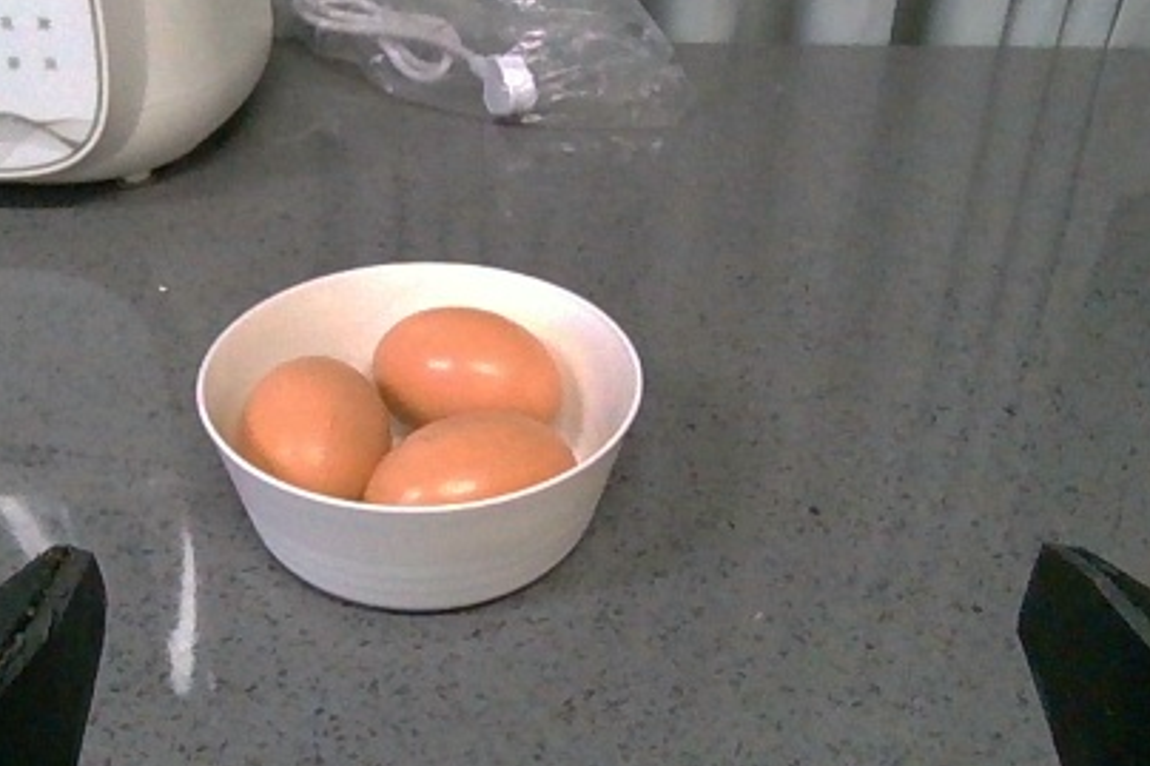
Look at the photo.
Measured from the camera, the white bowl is 10.6 inches away.
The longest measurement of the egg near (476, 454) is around 1.9 inches.
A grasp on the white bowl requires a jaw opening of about 4.3 inches.
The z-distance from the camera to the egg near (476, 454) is 11.0 inches.
